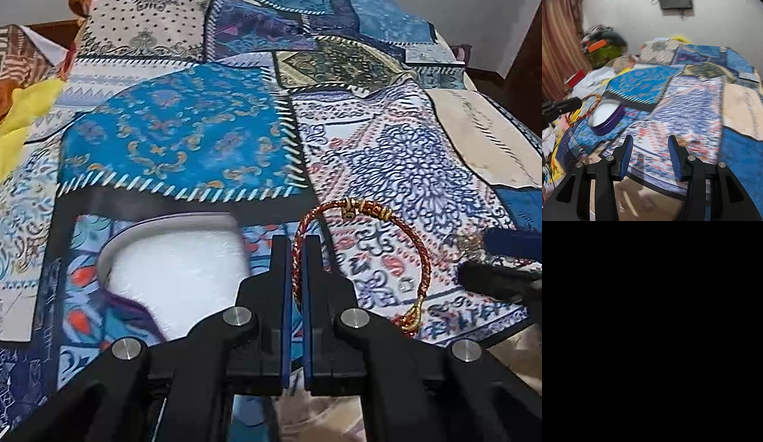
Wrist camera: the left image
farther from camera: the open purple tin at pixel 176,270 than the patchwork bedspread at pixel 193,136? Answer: No
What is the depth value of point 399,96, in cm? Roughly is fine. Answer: 35 cm
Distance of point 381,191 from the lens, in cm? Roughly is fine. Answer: 26 cm
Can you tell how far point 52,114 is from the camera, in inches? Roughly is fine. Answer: 16 in
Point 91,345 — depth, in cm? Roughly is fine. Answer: 20 cm
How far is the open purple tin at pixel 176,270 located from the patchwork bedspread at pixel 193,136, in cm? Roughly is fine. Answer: 15 cm
